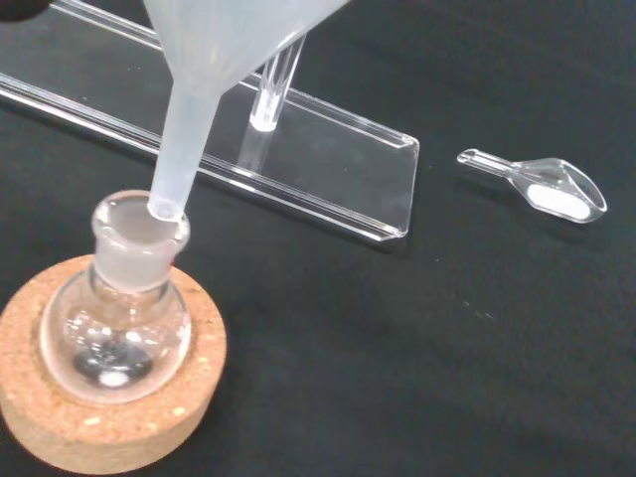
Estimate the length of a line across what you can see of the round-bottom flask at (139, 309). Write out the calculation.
True size ≈ 4.4 cm
Edges: (74, 275), (191, 336)
Size in the image = sqrt((191 - 74)^2 + (336 - 275)^2) = 132 px
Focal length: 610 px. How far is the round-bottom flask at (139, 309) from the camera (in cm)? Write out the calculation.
Distance = focal length * true size / size in the image = 610 * 4.4 / 132 = 20.3 cm
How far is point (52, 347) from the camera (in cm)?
19.9
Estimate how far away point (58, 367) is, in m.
0.198
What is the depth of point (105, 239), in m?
0.170
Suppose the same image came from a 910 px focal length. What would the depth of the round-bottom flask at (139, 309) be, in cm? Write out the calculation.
Distance = focal length * true size / size in the image = 910 * 4.4 / 132 = 30.3 cm
